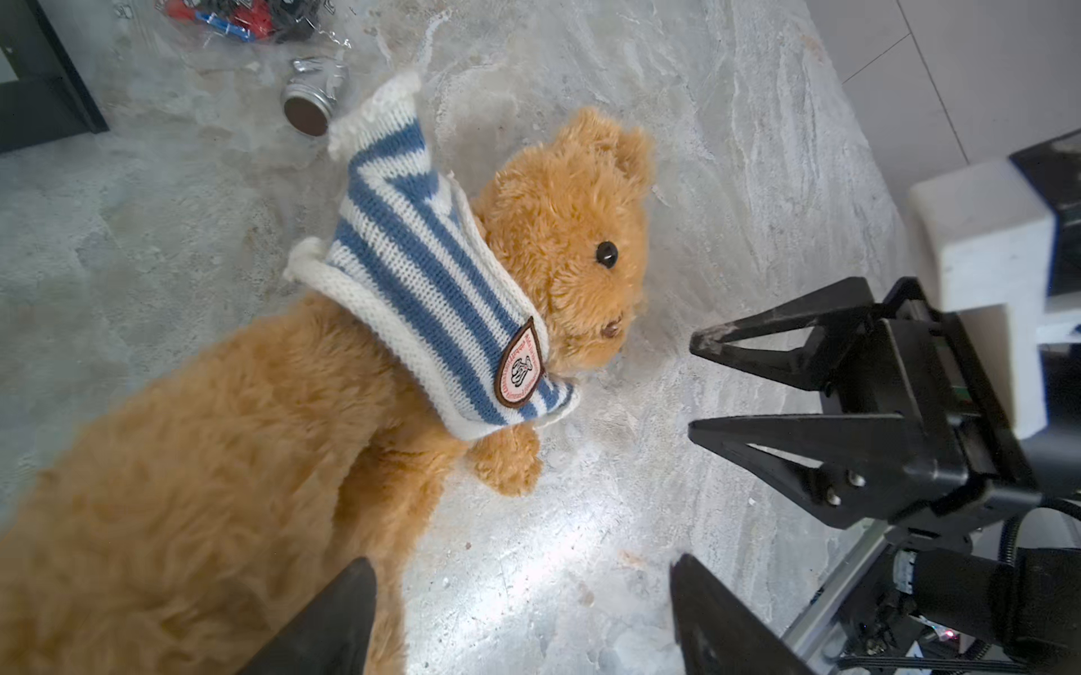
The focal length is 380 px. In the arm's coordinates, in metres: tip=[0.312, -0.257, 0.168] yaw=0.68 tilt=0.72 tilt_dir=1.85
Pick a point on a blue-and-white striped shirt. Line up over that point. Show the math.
Blue-and-white striped shirt: at (420, 280)
Going straight down, the gripper lands at: (435, 491)
Offset right in the picture: about -0.024 m
Offset up in the picture: about 0.084 m
Picture right, in the arm's axes = (cos(yaw), sin(yaw)) = (cos(0.68), sin(0.68)) = (0.778, 0.629)
Picture up, in the arm's axes = (-sin(yaw), cos(yaw)) = (-0.629, 0.778)
Move = offset right * picture right + offset up * picture up = -0.024 * (0.778, 0.629) + 0.084 * (-0.629, 0.778) = (-0.072, 0.050) m
Target = tip + move = (0.312, -0.257) + (-0.072, 0.050) = (0.240, -0.207) m
Distance to move = sqrt((-0.072)^2 + 0.050^2) = 0.088 m
Lined up before the move (within 0.02 m)? 0.088 >= 0.02, so no
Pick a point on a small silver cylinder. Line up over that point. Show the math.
Small silver cylinder: at (307, 106)
Going straight down, the gripper lands at: (435, 491)
Offset right in the picture: about -0.087 m
Offset up in the picture: about 0.213 m
Picture right, in the arm's axes = (cos(yaw), sin(yaw)) = (cos(0.68), sin(0.68)) = (0.778, 0.629)
Picture up, in the arm's axes = (-sin(yaw), cos(yaw)) = (-0.629, 0.778)
Move = offset right * picture right + offset up * picture up = -0.087 * (0.778, 0.629) + 0.213 * (-0.629, 0.778) = (-0.202, 0.111) m
Target = tip + move = (0.312, -0.257) + (-0.202, 0.111) = (0.110, -0.146) m
Distance to move = sqrt((-0.202)^2 + 0.111^2) = 0.230 m
Lined up before the move (within 0.02 m)? 0.230 >= 0.02, so no
